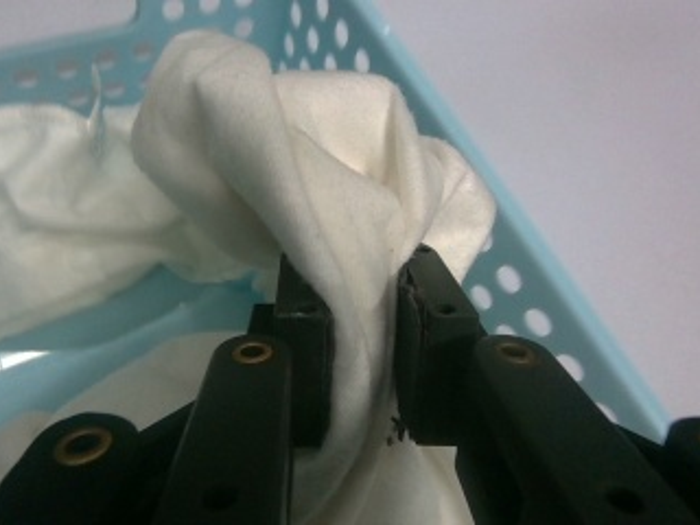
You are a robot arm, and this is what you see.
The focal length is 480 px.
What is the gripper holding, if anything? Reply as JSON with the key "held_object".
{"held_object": "white cloth"}
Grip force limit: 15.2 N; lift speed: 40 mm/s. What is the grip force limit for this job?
The grip force limit is 15.2 N.
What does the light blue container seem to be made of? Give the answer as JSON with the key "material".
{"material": "plastic"}
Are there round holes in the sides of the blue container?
Yes, there are.
How far is the white cloth near (x=329, y=206) from where the picture was taken?
8.8 centimeters.
